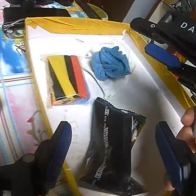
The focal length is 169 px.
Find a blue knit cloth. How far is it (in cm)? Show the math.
Location: (110, 67)
Edges: (91, 67), (127, 58)
Span in the image = √((127 − 91)² + (67 − 58)²) = 37 px
Actual span ≈ 5.8 cm
Depth = focal length × actual span / span in the image = 169 × 5.8 / 37 = 26.5 cm
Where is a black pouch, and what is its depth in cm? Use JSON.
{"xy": [112, 145], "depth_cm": 16.4}
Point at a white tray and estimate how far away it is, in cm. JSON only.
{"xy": [150, 87], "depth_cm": 31.5}
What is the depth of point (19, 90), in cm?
20.0
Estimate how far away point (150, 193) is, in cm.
17.3
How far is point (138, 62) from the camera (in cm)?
35.6
